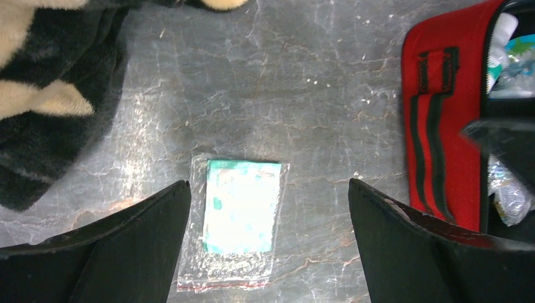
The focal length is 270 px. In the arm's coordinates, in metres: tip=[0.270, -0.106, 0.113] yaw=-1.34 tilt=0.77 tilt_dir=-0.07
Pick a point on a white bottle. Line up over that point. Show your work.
White bottle: pixel (508, 21)
Where the gripper would land: (238, 156)
Error right in the picture ≈ 0.245 m
Error up in the picture ≈ 0.119 m
Picture right, in the arm's axes = (cos(yaw), sin(yaw)) = (cos(-1.34), sin(-1.34)) = (0.229, -0.973)
Picture up, in the arm's axes = (-sin(yaw), cos(yaw)) = (0.973, 0.229)
Move = error right × picture right + error up × picture up = 0.245 × (0.229, -0.973) + 0.119 × (0.973, 0.229) = (0.172, -0.211) m
Target = tip + move = (0.270, -0.106) + (0.172, -0.211) = (0.442, -0.317) m
Length of the move = √(0.172² + (-0.211)²) = 0.272 m
Lined up already (within 0.02 m)? 0.272 ≥ 0.02, so no
